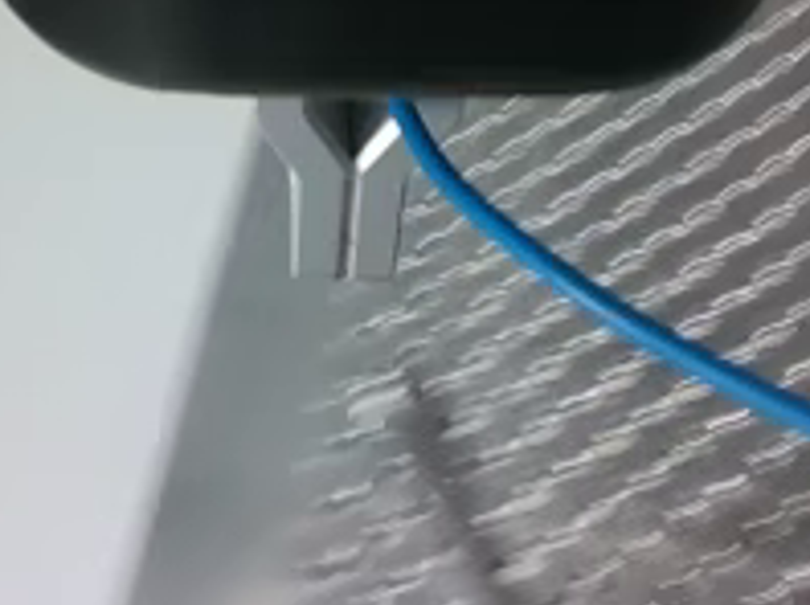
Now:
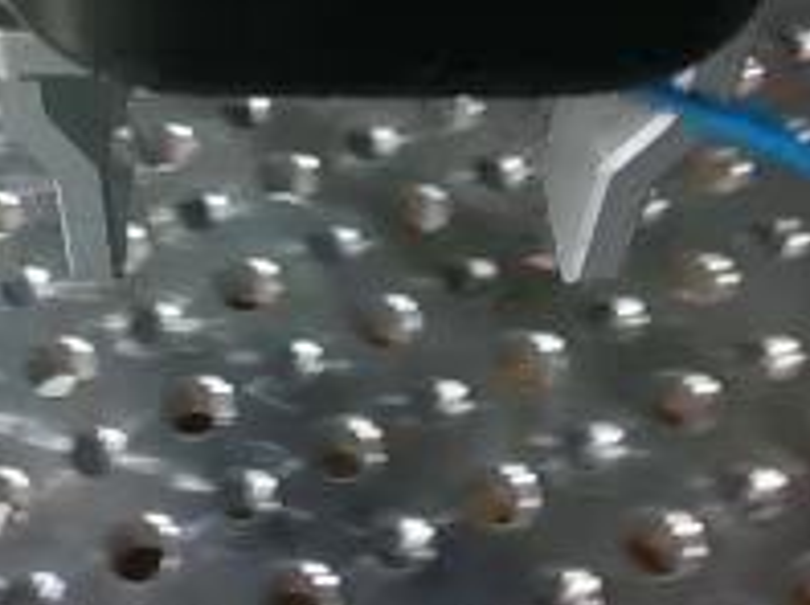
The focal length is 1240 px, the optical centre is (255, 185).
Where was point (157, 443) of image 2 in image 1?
out of view
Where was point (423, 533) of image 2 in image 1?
out of view
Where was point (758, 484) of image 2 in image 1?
out of view
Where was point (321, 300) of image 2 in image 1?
out of view
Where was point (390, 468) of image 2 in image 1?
out of view
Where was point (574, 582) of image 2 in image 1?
out of view
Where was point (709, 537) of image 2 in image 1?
out of view
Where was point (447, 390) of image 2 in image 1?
out of view
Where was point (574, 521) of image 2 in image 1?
out of view
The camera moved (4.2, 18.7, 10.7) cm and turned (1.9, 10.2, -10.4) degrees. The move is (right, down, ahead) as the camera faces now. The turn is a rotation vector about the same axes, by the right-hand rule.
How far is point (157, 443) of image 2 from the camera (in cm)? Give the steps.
In image 1: out of view, so can't triangulate
Estimated depth ≈ 16.1 cm
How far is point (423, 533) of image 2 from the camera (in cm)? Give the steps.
In image 1: out of view, so can't triangulate
Estimated depth ≈ 15.4 cm
